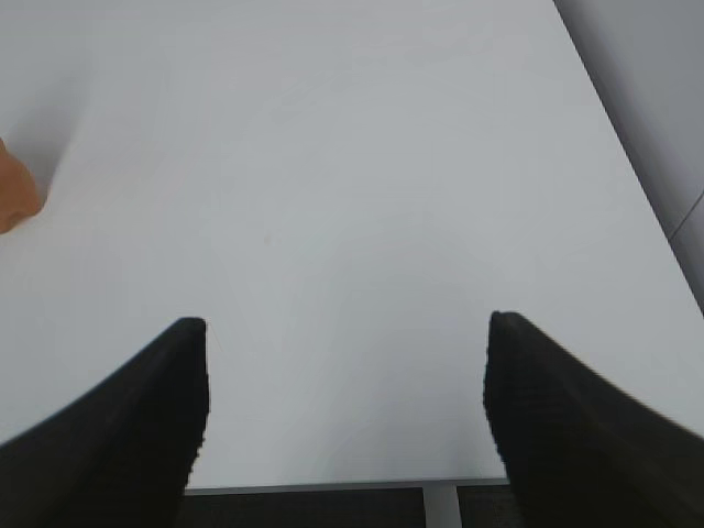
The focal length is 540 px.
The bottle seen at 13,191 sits 0.419 m from the camera.
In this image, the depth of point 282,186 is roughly 0.472 m.
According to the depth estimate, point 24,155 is 0.494 m from the camera.
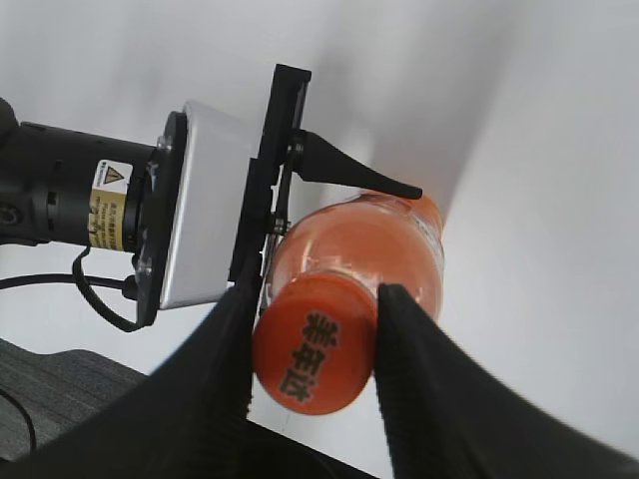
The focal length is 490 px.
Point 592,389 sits 0.322 m from the camera.
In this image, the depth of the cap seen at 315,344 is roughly 0.110 m.
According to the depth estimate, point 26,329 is 0.429 m from the camera.
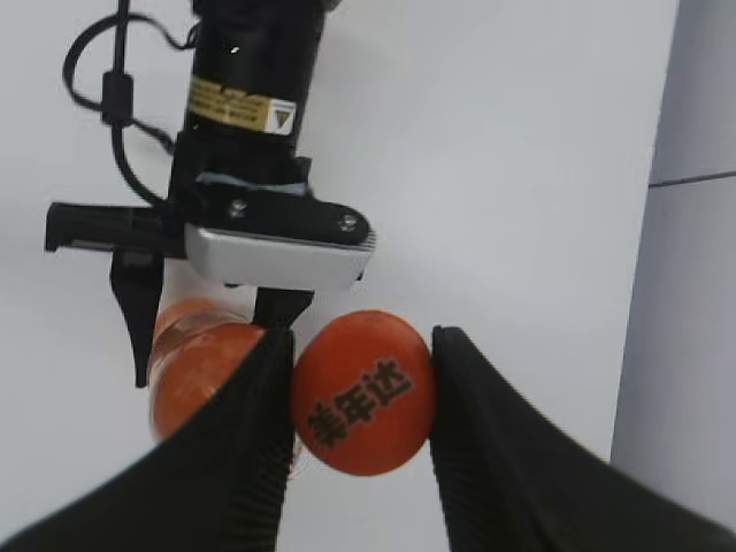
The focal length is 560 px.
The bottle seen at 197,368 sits 0.200 m from the camera.
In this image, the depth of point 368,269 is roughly 0.429 m.
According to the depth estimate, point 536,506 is 0.062 m from the camera.
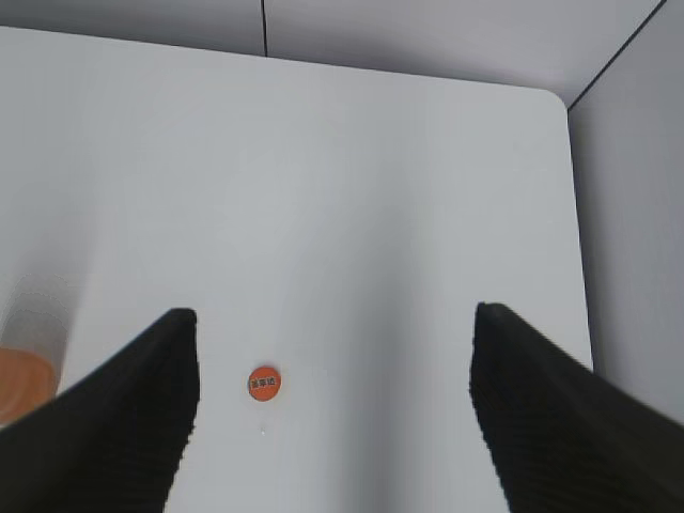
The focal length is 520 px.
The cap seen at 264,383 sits 0.486 m from the camera.
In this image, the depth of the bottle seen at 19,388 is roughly 0.430 m.
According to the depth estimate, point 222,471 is 0.463 m from the camera.
